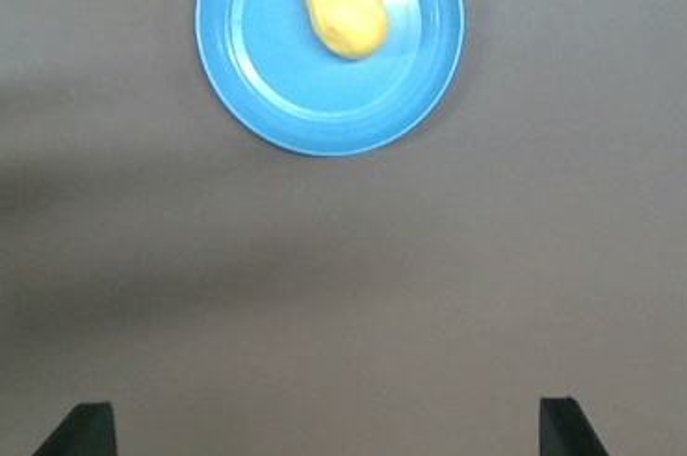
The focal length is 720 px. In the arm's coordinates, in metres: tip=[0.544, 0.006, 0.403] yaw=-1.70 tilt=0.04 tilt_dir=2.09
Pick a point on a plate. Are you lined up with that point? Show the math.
Plate: pixel (311, 101)
Spot straight below the gripper: (372, 155)
Gap right in the picture ≈ -0.046 m
Gap up in the picture ≈ 0.043 m
Picture right, in the arm's axes = (cos(yaw), sin(yaw)) = (cos(-1.70), sin(-1.70)) = (-0.129, -0.992)
Picture up, in the arm's axes = (-sin(yaw), cos(yaw)) = (0.992, -0.129)
Move = gap right × picture right + gap up × picture up = -0.046 × (-0.129, -0.992) + 0.043 × (0.992, -0.129) = (0.049, 0.040) m
Target = tip + move = (0.544, 0.006) + (0.049, 0.040) = (0.593, 0.046) m
Distance to move = √(0.049² + 0.040²) = 0.063 m
Lined up (within 0.02 m)? 0.063 ≥ 0.02, so no
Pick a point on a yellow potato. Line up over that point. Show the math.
Yellow potato: pixel (348, 17)
Spot straight below the gripper: (372, 155)
Gap right in the picture ≈ -0.015 m
Gap up in the picture ≈ 0.105 m
Picture right, in the arm's axes = (cos(yaw), sin(yaw)) = (cos(-1.70), sin(-1.70)) = (-0.129, -0.992)
Picture up, in the arm's axes = (-sin(yaw), cos(yaw)) = (0.992, -0.129)
Move = gap right × picture right + gap up × picture up = -0.015 × (-0.129, -0.992) + 0.105 × (0.992, -0.129) = (0.106, 0.001) m
Target = tip + move = (0.544, 0.006) + (0.106, 0.001) = (0.650, 0.007) m
Distance to move = √(0.106² + 0.001²) = 0.106 m
Lined up before the move (within 0.02 m)? 0.106 ≥ 0.02, so no
